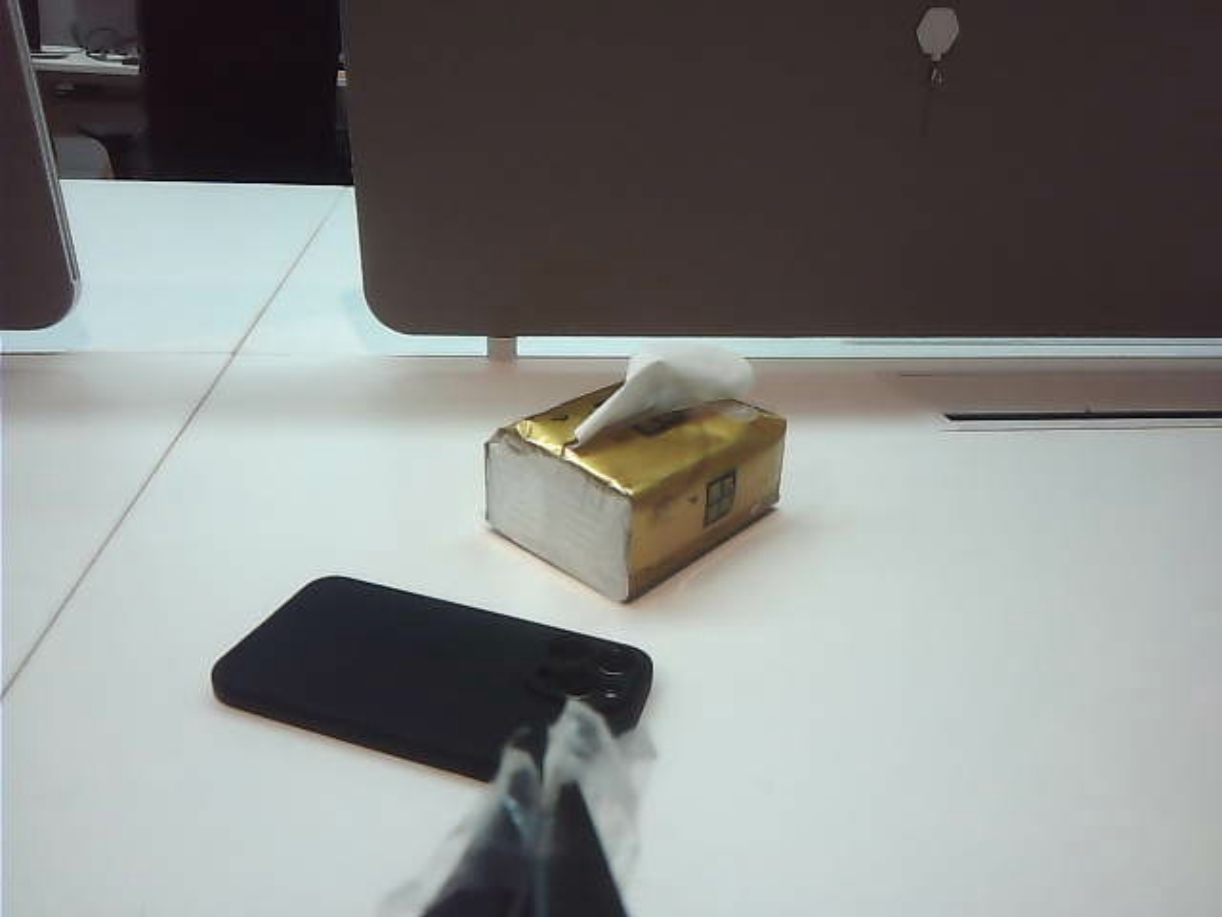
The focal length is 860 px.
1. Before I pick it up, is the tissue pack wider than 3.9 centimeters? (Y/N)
Y.
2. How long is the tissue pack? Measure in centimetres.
15.8 centimeters, roughly.
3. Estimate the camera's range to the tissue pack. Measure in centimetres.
Estimated at 38.9 centimeters.
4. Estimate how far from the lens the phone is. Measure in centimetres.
The phone sits about 34.2 centimeters away.
